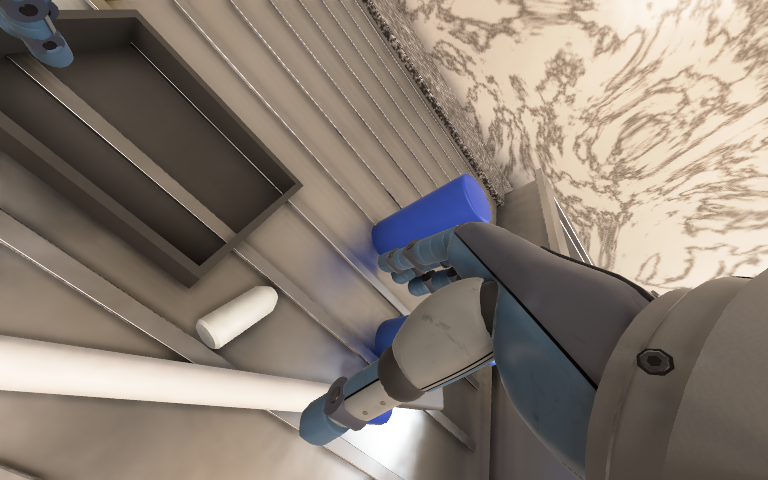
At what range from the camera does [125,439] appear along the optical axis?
0.149 meters

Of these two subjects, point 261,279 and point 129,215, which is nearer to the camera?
point 129,215

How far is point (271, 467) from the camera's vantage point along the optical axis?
0.192m

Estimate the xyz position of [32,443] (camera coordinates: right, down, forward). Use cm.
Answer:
(-16.8, 9.7, 12.8)

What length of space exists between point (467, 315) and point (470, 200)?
0.217 meters

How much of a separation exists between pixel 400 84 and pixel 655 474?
2.280ft

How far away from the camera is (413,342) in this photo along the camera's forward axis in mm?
82

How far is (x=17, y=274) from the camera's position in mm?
143

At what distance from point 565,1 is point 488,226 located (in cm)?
93.6

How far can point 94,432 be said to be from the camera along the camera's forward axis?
14.2 centimetres

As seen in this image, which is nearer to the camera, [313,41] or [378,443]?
[378,443]

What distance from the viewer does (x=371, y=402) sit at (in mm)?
92

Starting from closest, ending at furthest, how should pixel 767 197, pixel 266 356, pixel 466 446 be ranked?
pixel 266 356 < pixel 466 446 < pixel 767 197

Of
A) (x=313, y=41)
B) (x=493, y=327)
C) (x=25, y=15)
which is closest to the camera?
(x=493, y=327)

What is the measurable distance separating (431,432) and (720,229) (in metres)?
1.239

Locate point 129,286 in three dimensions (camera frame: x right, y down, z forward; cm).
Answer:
(-16.3, 3.0, 17.2)

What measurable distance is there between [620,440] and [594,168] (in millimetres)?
1124

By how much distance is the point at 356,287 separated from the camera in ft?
1.015

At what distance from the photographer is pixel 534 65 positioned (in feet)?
2.571

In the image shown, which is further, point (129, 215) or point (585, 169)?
point (585, 169)

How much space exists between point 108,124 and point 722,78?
1.210 m

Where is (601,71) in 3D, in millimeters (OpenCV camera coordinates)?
(603, -467, 747)

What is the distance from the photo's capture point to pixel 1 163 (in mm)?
152
